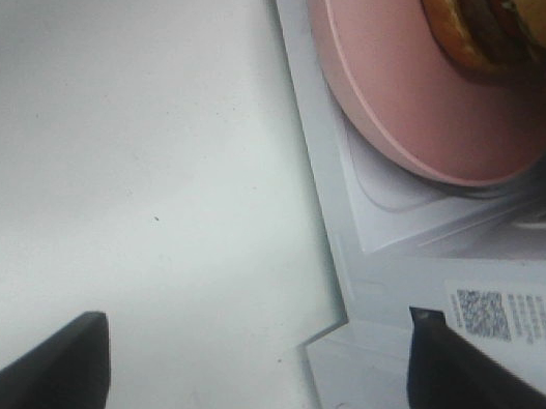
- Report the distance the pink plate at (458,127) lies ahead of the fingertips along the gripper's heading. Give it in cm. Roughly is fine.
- 18 cm.
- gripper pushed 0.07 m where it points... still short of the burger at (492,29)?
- Yes.
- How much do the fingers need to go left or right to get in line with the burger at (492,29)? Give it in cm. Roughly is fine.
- 12 cm right.
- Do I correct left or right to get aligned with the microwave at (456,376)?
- Right.
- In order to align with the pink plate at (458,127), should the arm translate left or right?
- Right.
